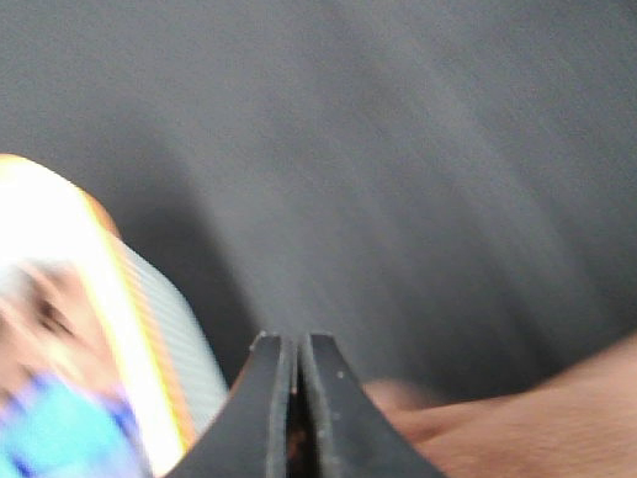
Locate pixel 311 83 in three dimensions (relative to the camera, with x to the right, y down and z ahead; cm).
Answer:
(-0.5, -10.6, 41.0)

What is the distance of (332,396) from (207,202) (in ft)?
1.029

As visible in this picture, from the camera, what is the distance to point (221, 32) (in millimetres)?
431

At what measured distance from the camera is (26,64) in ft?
1.460

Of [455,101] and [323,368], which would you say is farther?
[455,101]

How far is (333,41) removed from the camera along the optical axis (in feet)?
1.371

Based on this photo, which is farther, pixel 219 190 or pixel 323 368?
pixel 219 190

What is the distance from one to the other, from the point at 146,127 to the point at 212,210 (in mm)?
82

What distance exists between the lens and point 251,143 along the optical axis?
1.319 feet

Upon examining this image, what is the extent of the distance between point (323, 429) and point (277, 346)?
28 millimetres

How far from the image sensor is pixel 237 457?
7.6 centimetres

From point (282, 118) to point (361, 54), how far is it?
0.070 m

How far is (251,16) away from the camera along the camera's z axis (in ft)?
1.415

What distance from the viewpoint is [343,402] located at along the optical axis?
9.1cm

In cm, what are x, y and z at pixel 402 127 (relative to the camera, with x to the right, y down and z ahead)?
(5.4, -7.2, 39.3)

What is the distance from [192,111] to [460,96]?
0.588 feet

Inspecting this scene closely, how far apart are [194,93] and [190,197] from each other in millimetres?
78

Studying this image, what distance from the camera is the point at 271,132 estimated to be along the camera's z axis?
403mm

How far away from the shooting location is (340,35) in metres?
0.419

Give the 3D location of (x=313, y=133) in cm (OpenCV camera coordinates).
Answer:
(-0.3, -7.0, 39.9)
